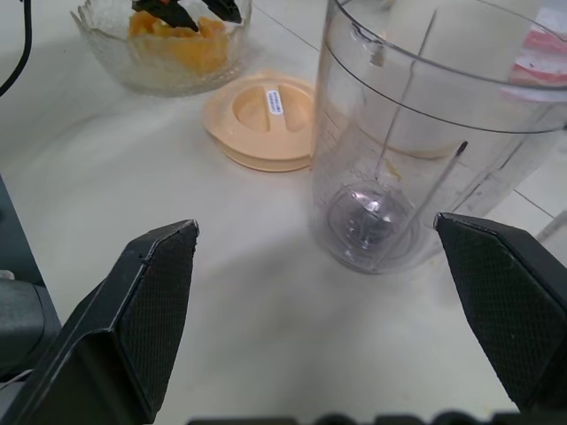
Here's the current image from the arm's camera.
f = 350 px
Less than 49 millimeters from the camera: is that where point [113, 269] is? No.
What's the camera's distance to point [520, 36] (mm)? 176
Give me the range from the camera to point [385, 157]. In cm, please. 15.0
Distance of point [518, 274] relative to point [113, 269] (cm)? 7.8
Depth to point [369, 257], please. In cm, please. 22.4
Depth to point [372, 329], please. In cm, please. 22.4
